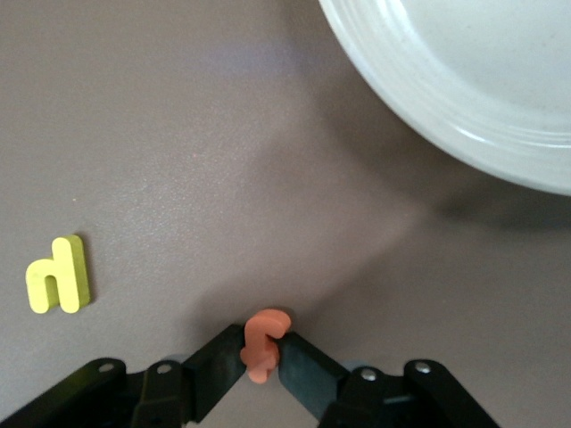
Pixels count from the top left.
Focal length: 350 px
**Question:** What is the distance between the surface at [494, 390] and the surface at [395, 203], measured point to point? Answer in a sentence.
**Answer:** I'd say 0.089 meters.

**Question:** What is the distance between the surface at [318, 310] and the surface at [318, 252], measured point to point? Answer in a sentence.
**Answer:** I'd say 0.025 meters.

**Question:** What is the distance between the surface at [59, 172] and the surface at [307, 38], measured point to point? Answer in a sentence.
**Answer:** I'd say 0.119 meters.

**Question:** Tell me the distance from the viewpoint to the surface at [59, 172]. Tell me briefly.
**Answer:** About 0.149 meters.

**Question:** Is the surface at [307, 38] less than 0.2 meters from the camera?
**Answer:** yes

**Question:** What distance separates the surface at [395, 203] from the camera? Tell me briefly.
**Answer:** About 0.135 meters.

